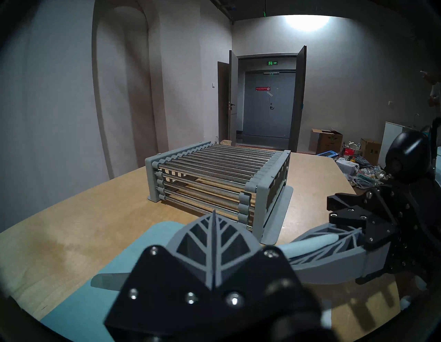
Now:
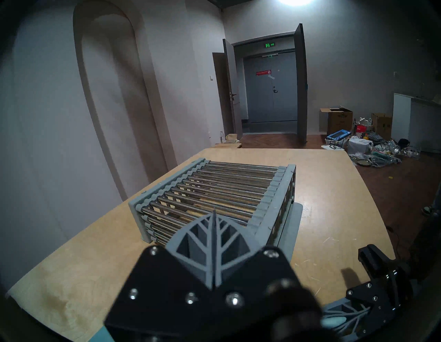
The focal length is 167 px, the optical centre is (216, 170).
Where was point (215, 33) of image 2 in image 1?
[223, 43]
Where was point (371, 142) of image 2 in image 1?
[357, 165]
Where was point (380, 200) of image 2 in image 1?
hidden
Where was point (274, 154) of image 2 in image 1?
hidden
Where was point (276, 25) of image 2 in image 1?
[282, 44]
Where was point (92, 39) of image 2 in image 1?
[107, 27]
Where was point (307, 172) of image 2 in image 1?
[297, 168]
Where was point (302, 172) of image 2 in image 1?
[293, 170]
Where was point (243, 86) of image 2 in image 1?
[242, 98]
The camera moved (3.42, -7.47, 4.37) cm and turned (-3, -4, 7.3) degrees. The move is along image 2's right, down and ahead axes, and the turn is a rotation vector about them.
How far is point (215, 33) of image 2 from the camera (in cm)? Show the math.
In image 1: (223, 43)
Lens distortion: too large to triangulate
Estimated depth: about 317.6 cm
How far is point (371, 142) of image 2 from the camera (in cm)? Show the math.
In image 1: (357, 165)
Lens distortion: too large to triangulate
Estimated depth: about 202.9 cm
